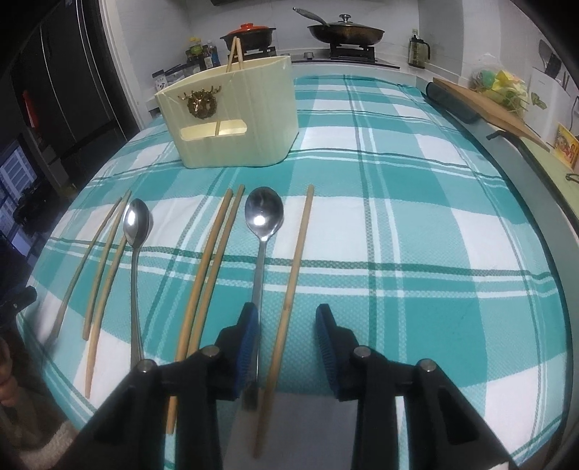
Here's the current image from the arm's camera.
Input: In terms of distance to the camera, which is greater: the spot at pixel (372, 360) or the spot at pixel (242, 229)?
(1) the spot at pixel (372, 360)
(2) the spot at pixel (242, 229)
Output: 2
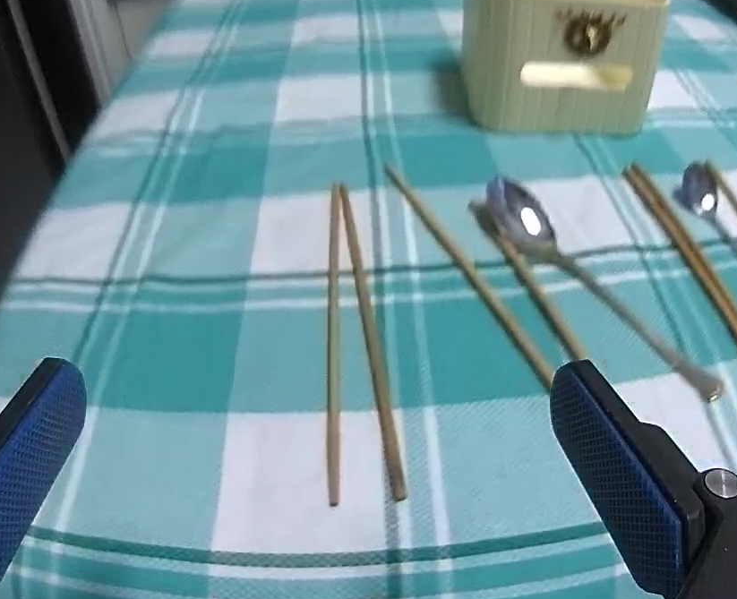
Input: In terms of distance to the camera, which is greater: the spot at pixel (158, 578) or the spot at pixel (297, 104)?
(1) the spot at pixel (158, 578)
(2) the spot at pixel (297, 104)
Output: 2
